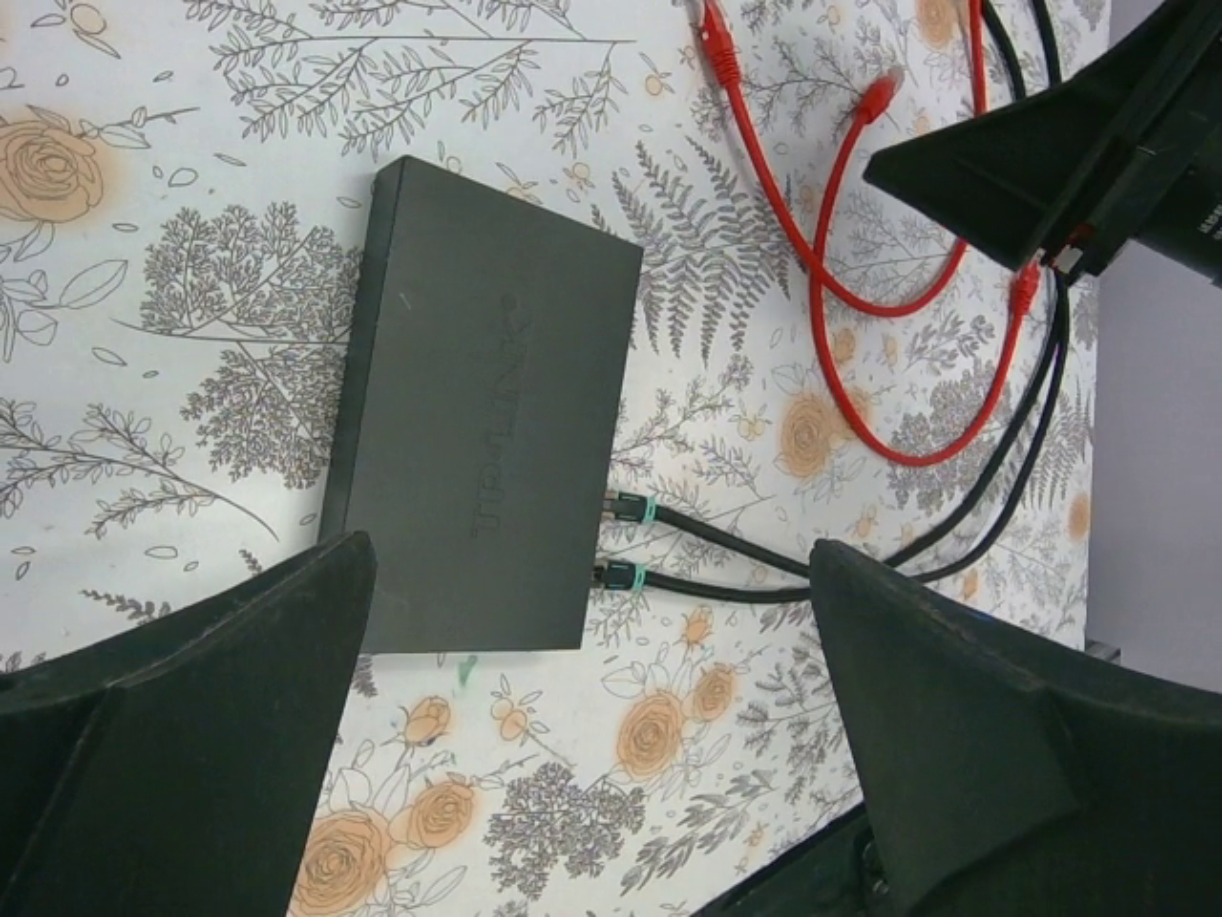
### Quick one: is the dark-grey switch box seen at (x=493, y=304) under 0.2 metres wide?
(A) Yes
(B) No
A

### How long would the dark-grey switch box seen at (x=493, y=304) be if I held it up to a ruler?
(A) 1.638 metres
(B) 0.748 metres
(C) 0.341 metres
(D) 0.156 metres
D

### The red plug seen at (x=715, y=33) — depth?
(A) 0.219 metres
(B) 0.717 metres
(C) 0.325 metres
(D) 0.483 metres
C

